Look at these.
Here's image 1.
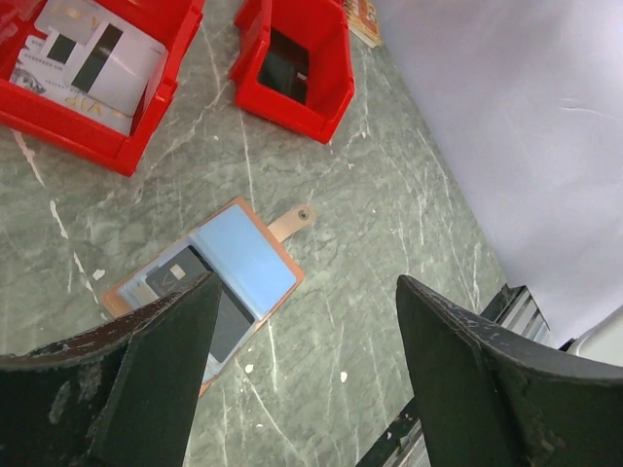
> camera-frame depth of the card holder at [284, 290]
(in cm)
Approximately 36.1 cm.
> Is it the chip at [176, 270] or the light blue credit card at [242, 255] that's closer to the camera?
The chip, by the look of it.
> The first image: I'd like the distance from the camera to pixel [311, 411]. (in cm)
Its depth is about 34.9 cm.
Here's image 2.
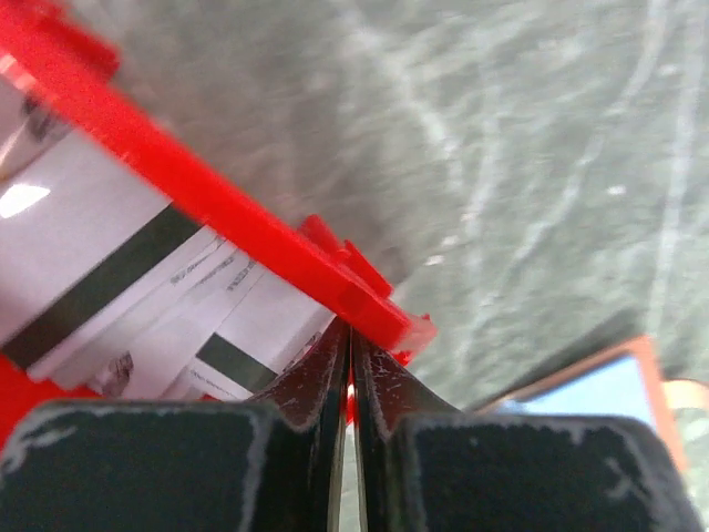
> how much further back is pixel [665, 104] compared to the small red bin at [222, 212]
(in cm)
About 9.1 cm further away.
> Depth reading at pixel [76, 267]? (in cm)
The depth is 15.5 cm.
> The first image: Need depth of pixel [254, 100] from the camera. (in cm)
It's roughly 39.3 cm from the lens.
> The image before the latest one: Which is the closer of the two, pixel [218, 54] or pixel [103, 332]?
The nearer one is pixel [103, 332].
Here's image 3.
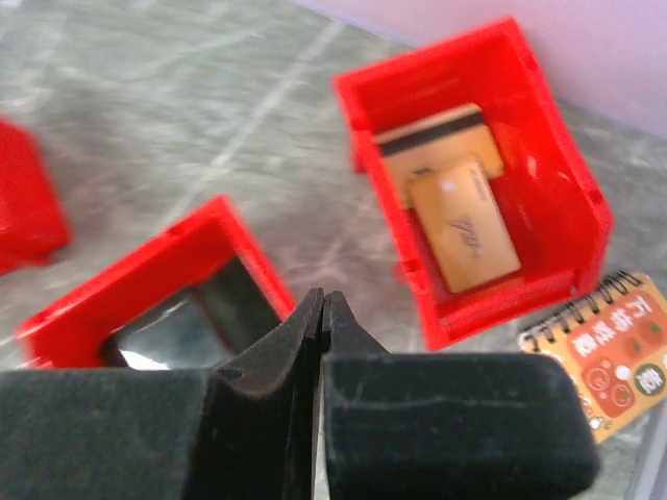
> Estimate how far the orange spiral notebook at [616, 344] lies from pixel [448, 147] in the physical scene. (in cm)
Estimated: 18.4 cm.
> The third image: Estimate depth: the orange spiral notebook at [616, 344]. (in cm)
Maybe 28.4 cm.
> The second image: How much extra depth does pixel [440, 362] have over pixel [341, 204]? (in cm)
by 3.4 cm
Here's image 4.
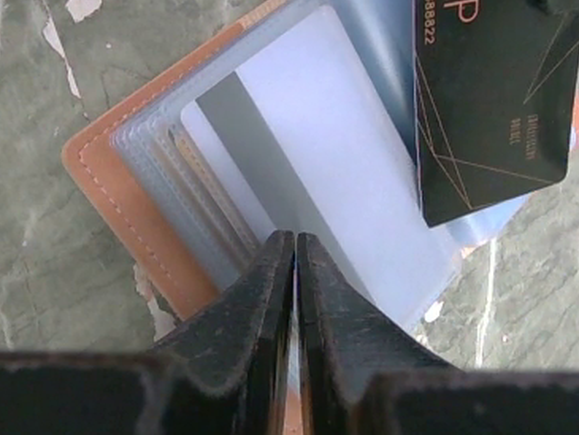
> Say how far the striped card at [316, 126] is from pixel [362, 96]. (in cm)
Best guess: 1.8 cm.
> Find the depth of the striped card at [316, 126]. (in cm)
15.8 cm.
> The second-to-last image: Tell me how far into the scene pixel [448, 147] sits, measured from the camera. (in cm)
Approximately 31.0 cm.
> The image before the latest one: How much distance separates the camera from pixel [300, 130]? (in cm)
32.6 cm or so.
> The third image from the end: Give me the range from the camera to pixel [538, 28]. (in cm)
About 17.0 cm from the camera.
